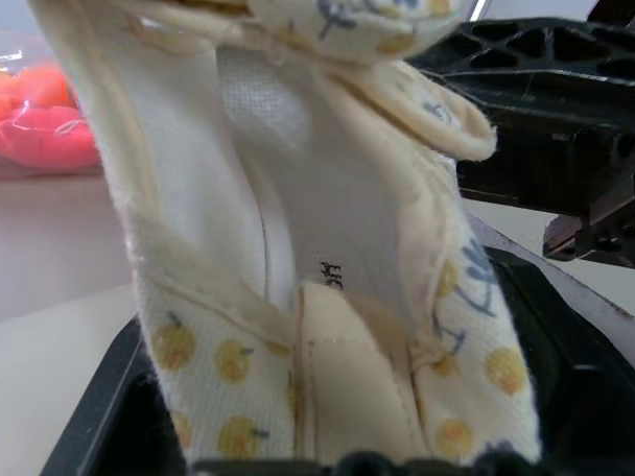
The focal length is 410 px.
By my estimate, the surface at (1, 119) is 0.269 m from the camera.
As the crow flies, the surface at (318, 342) to the surface at (155, 356) is 0.027 m.
In camera coordinates, the surface at (318, 342) has a depth of 0.070 m.
